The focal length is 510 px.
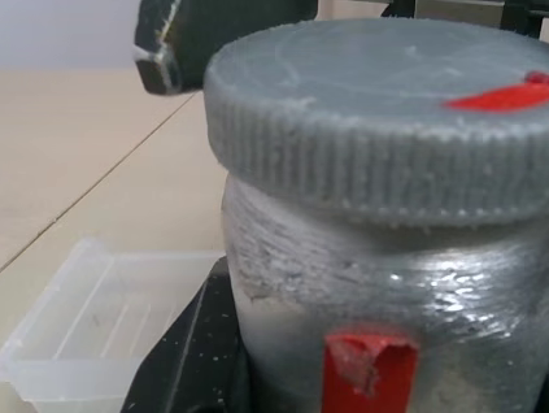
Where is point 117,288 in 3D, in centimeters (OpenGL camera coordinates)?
(-7.9, -4.2, -26.5)

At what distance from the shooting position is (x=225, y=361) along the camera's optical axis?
0.205 feet

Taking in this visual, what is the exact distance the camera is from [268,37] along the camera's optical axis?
0.215ft

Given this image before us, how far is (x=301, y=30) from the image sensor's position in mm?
67

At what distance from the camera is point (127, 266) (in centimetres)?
26.6

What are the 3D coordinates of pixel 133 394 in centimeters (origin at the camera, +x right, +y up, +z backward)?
(-1.7, -2.2, -6.1)

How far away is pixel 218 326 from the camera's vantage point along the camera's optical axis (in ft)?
0.223

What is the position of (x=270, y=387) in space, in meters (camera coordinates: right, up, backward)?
(0.000, -0.022, -0.062)

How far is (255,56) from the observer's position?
60mm

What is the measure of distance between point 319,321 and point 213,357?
0.054 ft

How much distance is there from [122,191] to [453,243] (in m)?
0.379

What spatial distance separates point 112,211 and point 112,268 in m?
0.125

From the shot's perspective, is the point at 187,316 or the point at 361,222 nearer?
the point at 361,222

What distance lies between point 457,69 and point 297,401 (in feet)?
0.142

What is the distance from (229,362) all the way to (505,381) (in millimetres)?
32

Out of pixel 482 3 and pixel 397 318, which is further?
pixel 482 3

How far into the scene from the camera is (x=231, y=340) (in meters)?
0.065

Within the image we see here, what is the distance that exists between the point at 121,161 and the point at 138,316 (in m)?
0.223

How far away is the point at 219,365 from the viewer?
0.062 metres

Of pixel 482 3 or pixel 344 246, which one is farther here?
pixel 482 3

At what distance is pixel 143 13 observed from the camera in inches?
2.41
